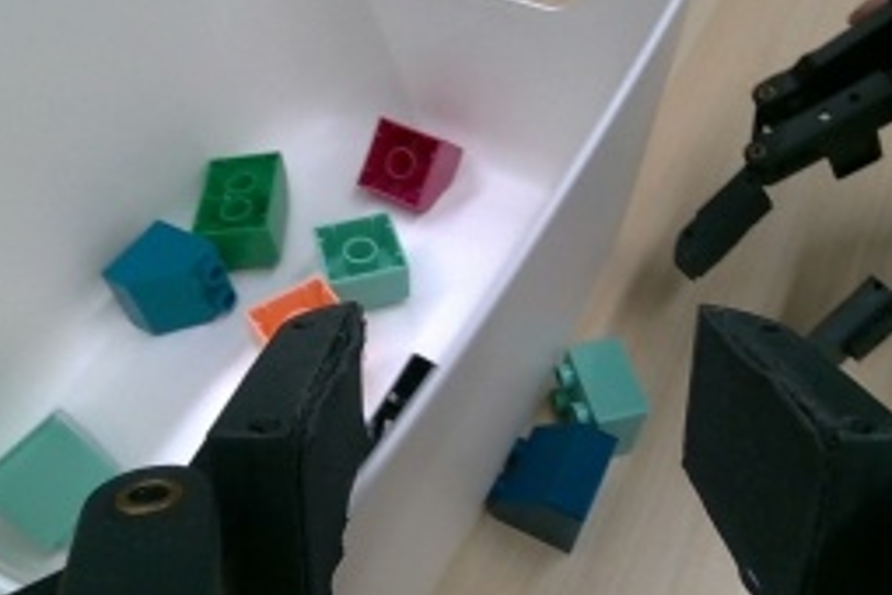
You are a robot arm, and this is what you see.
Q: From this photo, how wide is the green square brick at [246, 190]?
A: 1.4 in
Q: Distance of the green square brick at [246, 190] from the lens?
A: 12.3 in
